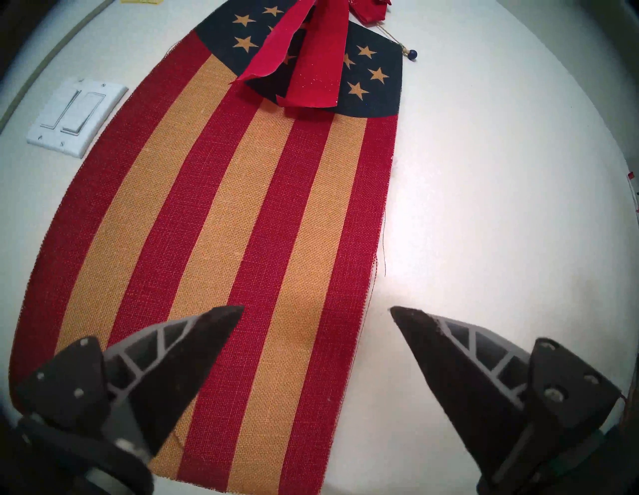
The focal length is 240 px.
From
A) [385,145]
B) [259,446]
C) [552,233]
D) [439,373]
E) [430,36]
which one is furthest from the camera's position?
[430,36]

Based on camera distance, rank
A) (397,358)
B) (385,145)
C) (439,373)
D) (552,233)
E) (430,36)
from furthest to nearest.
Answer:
(430,36) → (552,233) → (385,145) → (397,358) → (439,373)

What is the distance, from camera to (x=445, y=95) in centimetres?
43.0

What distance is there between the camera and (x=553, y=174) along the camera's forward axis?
51.1 cm

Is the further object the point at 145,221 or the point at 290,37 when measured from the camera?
the point at 290,37

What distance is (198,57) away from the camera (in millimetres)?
284

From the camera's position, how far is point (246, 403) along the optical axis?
220 millimetres

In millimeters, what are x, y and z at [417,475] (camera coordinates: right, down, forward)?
(130, 298, 256)

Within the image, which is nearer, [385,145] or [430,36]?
[385,145]

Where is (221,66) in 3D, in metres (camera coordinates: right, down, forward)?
(-0.129, -0.243, 0.295)

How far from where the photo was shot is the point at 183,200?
9.57 inches

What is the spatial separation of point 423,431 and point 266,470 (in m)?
0.198

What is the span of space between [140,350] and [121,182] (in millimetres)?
237

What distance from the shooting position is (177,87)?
10.41 inches

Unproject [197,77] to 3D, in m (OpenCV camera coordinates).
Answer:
(-0.154, -0.216, 0.277)

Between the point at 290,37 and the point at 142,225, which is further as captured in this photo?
the point at 290,37

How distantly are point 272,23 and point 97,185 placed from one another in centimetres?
36.6

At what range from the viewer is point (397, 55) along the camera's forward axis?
0.412 metres

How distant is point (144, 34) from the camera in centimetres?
27.3

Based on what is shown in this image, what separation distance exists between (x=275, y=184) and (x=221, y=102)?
0.416 feet

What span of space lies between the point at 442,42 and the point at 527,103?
322 millimetres

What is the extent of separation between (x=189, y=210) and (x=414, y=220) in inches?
11.23

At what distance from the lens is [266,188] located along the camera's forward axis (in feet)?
0.893
